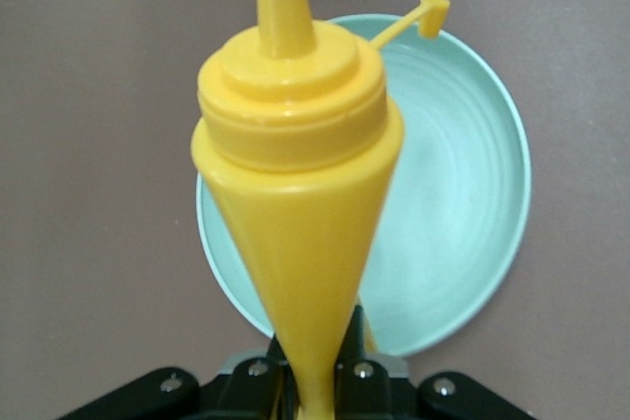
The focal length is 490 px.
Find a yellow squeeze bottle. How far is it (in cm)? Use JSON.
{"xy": [297, 137], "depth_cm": 7.7}
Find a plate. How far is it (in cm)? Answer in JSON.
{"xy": [448, 238], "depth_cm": 27.0}
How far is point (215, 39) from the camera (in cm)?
35.4
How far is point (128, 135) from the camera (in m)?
0.36
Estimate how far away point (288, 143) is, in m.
0.08
